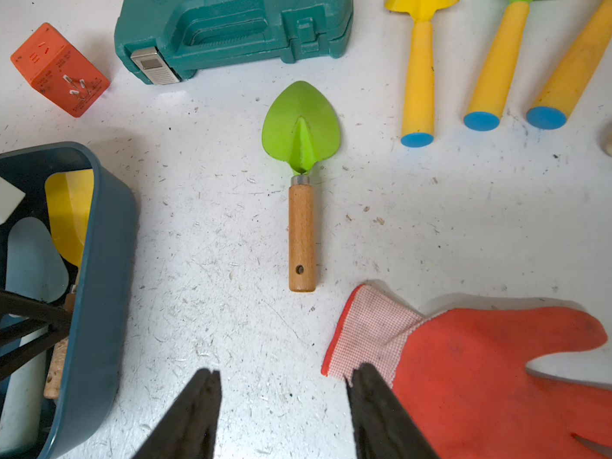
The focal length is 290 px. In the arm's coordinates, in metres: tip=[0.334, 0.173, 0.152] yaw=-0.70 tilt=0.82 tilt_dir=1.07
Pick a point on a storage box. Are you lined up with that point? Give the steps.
Storage box: at (204, 16)
Spot straight below the gripper: (318, 353)
Offset right in the picture ≈ -0.100 m
Offset up in the picture ≈ 0.296 m
Picture right, in the arm's axes = (cos(yaw), sin(yaw)) = (cos(-0.70), sin(-0.70)) = (0.765, -0.644)
Picture up, in the arm's axes = (-sin(yaw), cos(yaw)) = (0.644, 0.765)
Move = offset right × picture right + offset up × picture up = -0.100 × (0.765, -0.644) + 0.296 × (0.644, 0.765) = (0.114, 0.291) m
New position = tip + move = (0.334, 0.173) + (0.114, 0.291) = (0.448, 0.464) m
Distance to move = √(0.114² + 0.291²) = 0.313 m
Lined up (within 0.02 m)? 0.313 ≥ 0.02, so no
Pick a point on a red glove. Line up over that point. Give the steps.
Red glove: at (498, 418)
Spot straight below the gripper: (318, 353)
Offset right in the picture ≈ 0.109 m
Offset up in the picture ≈ -0.031 m
Picture right, in the arm's axes = (cos(yaw), sin(yaw)) = (cos(-0.70), sin(-0.70)) = (0.765, -0.644)
Picture up, in the arm's axes = (-sin(yaw), cos(yaw)) = (0.644, 0.765)
Move = offset right × picture right + offset up × picture up = 0.109 × (0.765, -0.644) + (-0.031) × (0.644, 0.765) = (0.063, -0.094) m
New position = tip + move = (0.334, 0.173) + (0.063, -0.094) = (0.397, 0.079) m
Distance to move = √(0.063² + (-0.094)²) = 0.113 m
Lined up before moving (within 0.02 m)? 0.113 ≥ 0.02, so no
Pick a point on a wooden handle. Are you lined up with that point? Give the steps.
Wooden handle: at (302, 195)
Spot straight below the gripper: (318, 353)
Offset right in the picture ≈ -0.006 m
Offset up in the picture ≈ 0.111 m
Picture right, in the arm's axes = (cos(yaw), sin(yaw)) = (cos(-0.70), sin(-0.70)) = (0.765, -0.644)
Picture up, in the arm's axes = (-sin(yaw), cos(yaw)) = (0.644, 0.765)
Move = offset right × picture right + offset up × picture up = -0.006 × (0.765, -0.644) + 0.111 × (0.644, 0.765) = (0.067, 0.089) m
New position = tip + move = (0.334, 0.173) + (0.067, 0.089) = (0.401, 0.262) m
Distance to move = √(0.067² + 0.089²) = 0.111 m
Lined up (within 0.02 m)? 0.111 ≥ 0.02, so no
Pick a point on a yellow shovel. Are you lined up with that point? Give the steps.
Yellow shovel: at (562, 96)
Spot straight below the gripper: (318, 353)
Offset right in the picture ≈ 0.189 m
Offset up in the picture ≈ 0.170 m
Picture right, in the arm's axes = (cos(yaw), sin(yaw)) = (cos(-0.70), sin(-0.70)) = (0.765, -0.644)
Picture up, in the arm's axes = (-sin(yaw), cos(yaw)) = (0.644, 0.765)
Move = offset right × picture right + offset up × picture up = 0.189 × (0.765, -0.644) + 0.170 × (0.644, 0.765) = (0.254, 0.008) m
New position = tip + move = (0.334, 0.173) + (0.254, 0.008) = (0.588, 0.181) m
Distance to move = √(0.254² + 0.008²) = 0.254 m
Lined up (within 0.02 m)? 0.254 ≥ 0.02, so no
